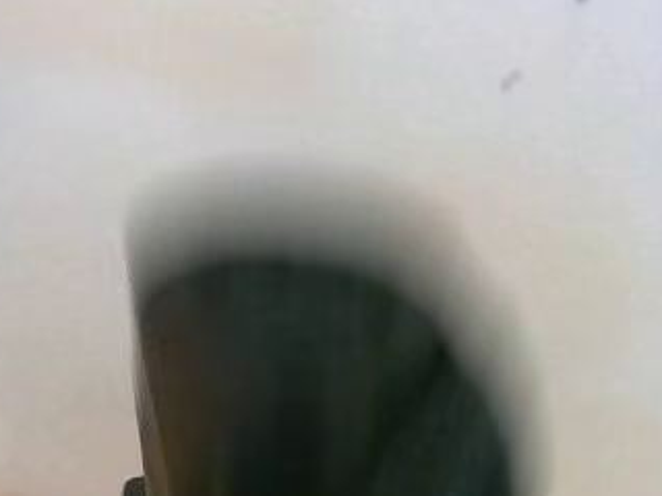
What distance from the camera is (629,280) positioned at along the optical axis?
22.6 cm

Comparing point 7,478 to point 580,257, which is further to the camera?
point 7,478

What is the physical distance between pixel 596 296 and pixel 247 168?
10.1 centimetres

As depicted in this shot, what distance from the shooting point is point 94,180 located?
225 millimetres

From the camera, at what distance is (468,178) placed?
217mm

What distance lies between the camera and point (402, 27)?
0.200 meters

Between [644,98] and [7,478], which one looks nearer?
[644,98]

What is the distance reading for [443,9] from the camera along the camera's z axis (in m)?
0.198

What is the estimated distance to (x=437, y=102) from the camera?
0.208 m

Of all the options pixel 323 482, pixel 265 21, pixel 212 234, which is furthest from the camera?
pixel 212 234

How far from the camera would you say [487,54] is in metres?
0.202

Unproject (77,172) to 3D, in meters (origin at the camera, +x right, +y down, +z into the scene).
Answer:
(-0.071, -0.021, 0.224)

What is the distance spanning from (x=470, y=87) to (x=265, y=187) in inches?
2.28

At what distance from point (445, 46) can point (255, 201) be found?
0.207 ft

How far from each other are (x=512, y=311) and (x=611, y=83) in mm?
66

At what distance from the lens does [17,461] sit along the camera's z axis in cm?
27.8

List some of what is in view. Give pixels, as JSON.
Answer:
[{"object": "bag", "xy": [315, 432]}]

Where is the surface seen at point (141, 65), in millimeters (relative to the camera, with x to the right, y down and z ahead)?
(-49, -47, 209)
